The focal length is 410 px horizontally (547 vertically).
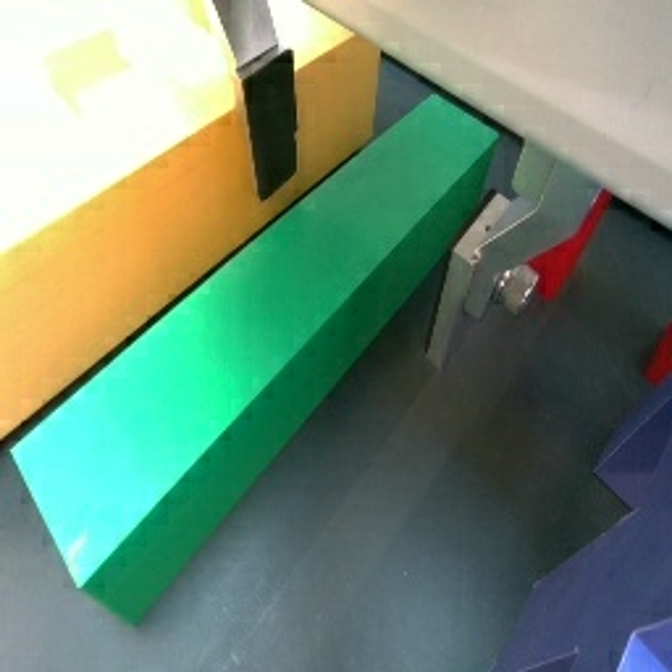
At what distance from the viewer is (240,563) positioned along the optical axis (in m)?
0.129

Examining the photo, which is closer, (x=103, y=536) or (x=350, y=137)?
(x=103, y=536)

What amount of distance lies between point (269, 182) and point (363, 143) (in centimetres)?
8.3

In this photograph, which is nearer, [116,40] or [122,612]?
[122,612]

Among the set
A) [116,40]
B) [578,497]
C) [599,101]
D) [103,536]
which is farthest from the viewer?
[116,40]

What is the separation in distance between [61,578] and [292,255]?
0.345 ft

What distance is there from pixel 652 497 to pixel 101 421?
13.2 centimetres

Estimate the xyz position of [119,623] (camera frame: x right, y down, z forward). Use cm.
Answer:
(-6.2, 6.4, 12.0)

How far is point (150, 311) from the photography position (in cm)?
16.6

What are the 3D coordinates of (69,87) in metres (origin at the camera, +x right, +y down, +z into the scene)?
(-0.115, -0.082, 0.179)

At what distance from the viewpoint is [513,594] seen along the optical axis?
129 millimetres

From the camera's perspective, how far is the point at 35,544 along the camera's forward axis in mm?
129

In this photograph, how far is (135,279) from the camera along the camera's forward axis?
154 millimetres

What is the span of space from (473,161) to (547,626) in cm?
13.3

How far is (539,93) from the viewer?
6.0 cm

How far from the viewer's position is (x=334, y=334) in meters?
0.139

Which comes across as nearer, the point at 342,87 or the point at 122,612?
the point at 122,612

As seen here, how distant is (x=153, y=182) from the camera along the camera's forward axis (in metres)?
0.142

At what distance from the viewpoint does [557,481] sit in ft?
0.483

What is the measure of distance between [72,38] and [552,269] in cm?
22.3

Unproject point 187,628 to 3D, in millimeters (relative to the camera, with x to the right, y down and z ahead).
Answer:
(-42, 65, 120)

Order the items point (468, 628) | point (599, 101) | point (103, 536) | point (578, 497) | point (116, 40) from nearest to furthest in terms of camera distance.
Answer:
point (599, 101), point (103, 536), point (468, 628), point (578, 497), point (116, 40)

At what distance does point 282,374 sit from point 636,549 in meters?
0.088
